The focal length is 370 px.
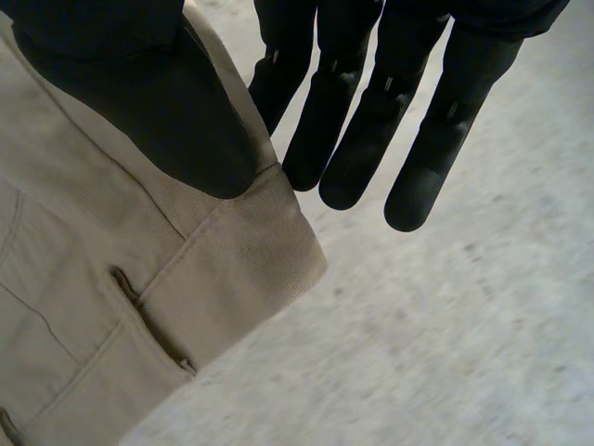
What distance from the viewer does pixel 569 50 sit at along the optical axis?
0.893 meters

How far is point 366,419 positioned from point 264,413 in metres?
0.146

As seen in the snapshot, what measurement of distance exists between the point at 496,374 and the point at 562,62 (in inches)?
30.09

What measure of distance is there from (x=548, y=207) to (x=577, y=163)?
0.155 metres

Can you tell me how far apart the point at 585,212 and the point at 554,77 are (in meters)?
0.336

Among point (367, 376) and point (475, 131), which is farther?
point (475, 131)

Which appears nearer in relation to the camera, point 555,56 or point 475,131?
point 475,131

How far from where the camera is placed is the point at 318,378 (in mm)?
516

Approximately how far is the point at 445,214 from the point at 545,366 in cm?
30.1

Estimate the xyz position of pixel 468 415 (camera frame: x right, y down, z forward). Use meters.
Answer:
(0.266, 0.298, 0.551)

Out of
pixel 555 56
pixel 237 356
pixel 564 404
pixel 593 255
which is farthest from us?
pixel 555 56

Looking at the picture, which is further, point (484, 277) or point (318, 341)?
point (484, 277)

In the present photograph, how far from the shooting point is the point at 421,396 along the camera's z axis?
21.40 inches

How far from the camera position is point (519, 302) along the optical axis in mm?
638

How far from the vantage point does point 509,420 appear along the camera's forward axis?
565mm

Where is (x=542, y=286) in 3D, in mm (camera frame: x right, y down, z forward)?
(453, 121, 660)

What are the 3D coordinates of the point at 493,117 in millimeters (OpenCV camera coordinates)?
(420, -215, 764)

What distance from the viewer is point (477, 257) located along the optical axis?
64.4 cm

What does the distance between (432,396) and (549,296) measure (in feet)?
1.005

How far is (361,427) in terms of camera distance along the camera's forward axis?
510 mm

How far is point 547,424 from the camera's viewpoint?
0.578 meters

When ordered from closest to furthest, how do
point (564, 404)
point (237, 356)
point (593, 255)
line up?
point (237, 356) → point (564, 404) → point (593, 255)

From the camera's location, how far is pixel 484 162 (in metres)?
0.719
